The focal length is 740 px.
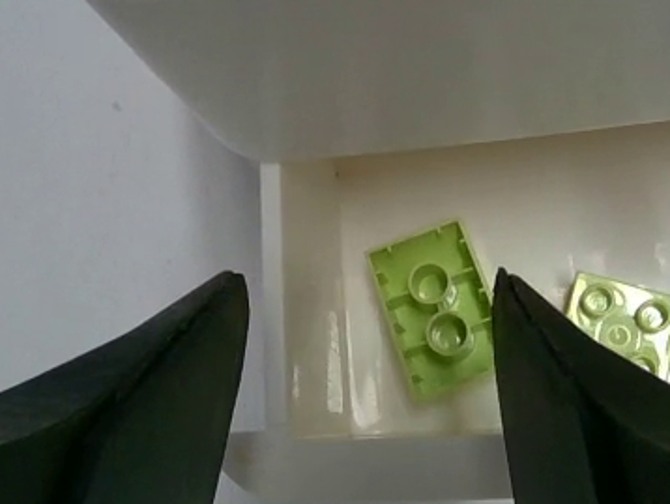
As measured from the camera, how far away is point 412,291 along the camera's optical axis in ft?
0.765

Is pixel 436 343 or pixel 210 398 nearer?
pixel 210 398

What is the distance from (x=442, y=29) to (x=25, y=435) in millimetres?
95

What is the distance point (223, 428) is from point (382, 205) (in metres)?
0.132

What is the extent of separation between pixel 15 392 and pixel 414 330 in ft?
0.519

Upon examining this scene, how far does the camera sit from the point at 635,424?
73mm

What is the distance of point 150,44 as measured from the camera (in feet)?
0.439

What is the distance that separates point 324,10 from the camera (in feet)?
0.405

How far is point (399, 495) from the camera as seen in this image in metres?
0.166

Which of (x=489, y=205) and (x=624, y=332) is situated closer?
(x=624, y=332)

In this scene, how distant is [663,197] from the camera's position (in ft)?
0.763

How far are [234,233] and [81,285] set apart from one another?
80 mm

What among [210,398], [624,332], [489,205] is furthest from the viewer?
[489,205]

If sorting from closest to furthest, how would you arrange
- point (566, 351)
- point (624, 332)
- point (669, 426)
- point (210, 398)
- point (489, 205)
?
point (669, 426) < point (566, 351) < point (210, 398) < point (624, 332) < point (489, 205)

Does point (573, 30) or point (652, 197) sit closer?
point (573, 30)

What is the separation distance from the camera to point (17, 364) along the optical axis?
0.364 m

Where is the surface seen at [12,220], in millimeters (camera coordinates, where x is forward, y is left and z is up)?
(386, 163, 17)

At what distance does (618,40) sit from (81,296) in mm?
297

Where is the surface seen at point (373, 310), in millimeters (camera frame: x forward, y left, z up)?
(243, -13, -19)

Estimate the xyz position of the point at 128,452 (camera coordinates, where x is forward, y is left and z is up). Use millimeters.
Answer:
(88, 24, -23)

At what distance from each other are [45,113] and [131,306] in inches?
4.78

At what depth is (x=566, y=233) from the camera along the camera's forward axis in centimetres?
23.6

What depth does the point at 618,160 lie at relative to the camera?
237 millimetres
